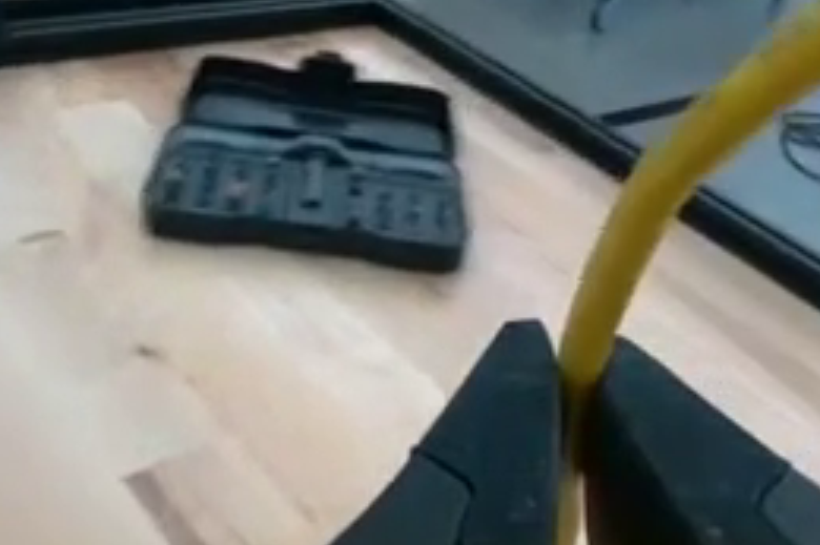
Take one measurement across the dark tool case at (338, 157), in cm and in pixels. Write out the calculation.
True span ≈ 15.1 cm
Edges: (169, 136), (457, 173)
Apparent span = √((457 - 169)² + (173 - 136)²) = 290 px
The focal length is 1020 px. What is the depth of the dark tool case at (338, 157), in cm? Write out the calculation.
Distance = focal length · true span / apparent span = 1020 · 15.1 / 290 = 53.1 cm
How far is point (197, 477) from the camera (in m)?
0.36
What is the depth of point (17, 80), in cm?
58.4
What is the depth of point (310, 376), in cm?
41.8
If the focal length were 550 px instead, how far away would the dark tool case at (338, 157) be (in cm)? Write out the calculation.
Distance = focal length · true span / apparent span = 550 · 15.1 / 290 = 28.6 cm
